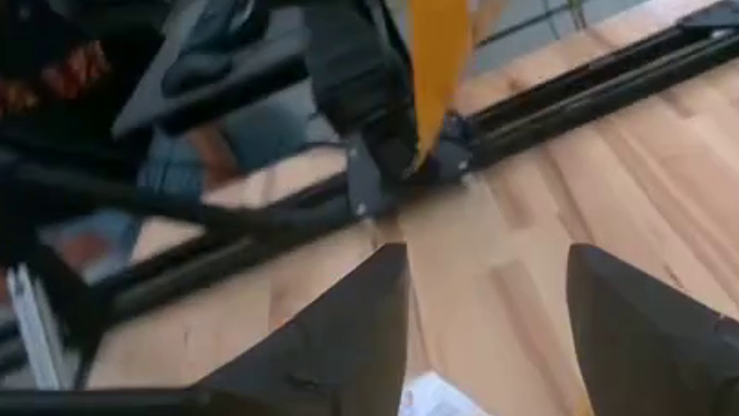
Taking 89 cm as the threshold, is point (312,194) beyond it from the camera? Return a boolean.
false
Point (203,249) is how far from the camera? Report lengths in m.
0.664 m
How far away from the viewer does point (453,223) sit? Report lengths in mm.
540 mm
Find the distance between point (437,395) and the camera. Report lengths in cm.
40.8 cm
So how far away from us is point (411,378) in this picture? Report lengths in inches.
17.2 in
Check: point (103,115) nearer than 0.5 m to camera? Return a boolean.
false
